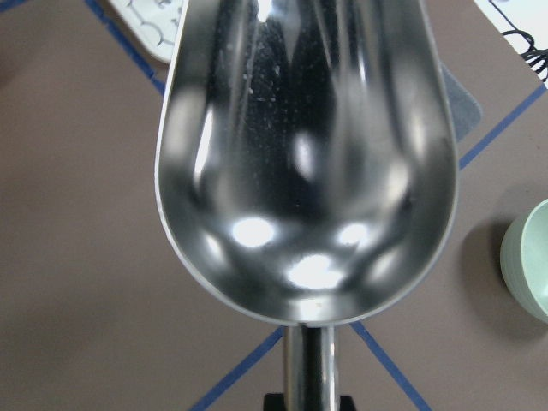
- distance camera to the spot at (134,332): 32.7 cm
- depth to the spot at (88,364): 31.5 cm
- camera depth of the spot at (183,86): 16.1 cm
- est. distance the spot at (248,198) to the spot at (134,332): 22.9 cm
- the spot at (187,17) z-depth: 16.3 cm
- the spot at (396,331) or the spot at (248,198) in front: the spot at (248,198)
- the spot at (182,80) distance to camera: 16.2 cm
